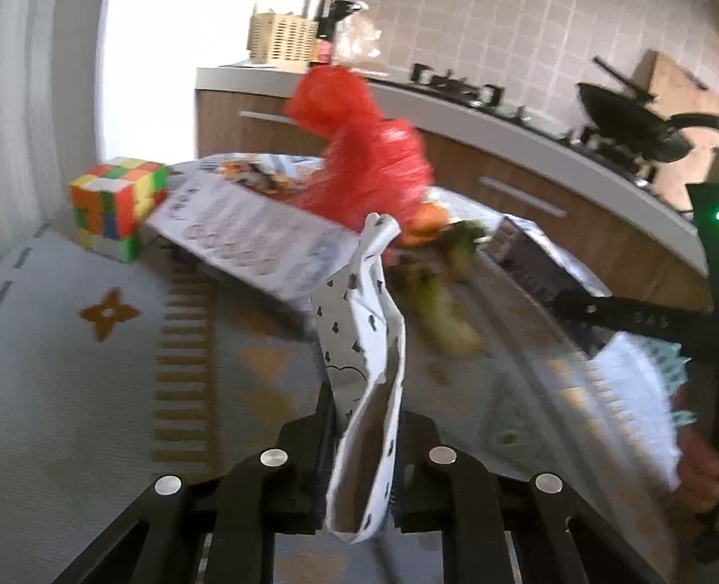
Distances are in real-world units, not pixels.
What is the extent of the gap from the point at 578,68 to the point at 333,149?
39.81 inches

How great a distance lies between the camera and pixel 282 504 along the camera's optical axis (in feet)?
0.216

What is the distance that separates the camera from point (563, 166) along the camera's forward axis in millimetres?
420

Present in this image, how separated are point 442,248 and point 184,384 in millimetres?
229

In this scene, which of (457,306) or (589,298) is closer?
(589,298)

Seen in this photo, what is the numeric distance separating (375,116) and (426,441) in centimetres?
17.8

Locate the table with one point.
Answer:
[52,361]

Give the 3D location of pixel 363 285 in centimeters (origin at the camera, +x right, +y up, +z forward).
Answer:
(0.1, 0.2, 11.0)

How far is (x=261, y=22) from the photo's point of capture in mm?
615

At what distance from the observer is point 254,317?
19.6cm

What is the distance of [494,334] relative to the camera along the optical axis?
0.755 ft

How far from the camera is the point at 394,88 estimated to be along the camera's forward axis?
19.20 inches

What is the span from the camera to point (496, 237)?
0.260 m

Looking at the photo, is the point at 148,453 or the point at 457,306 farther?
the point at 457,306

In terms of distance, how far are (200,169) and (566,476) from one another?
1.356ft

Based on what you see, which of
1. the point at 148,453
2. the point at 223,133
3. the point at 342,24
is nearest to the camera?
the point at 148,453

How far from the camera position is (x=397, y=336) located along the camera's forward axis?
0.107 metres

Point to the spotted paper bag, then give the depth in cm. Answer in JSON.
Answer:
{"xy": [363, 384], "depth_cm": 9.4}

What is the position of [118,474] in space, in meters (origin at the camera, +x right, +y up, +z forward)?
(-0.105, -0.078, 0.106)
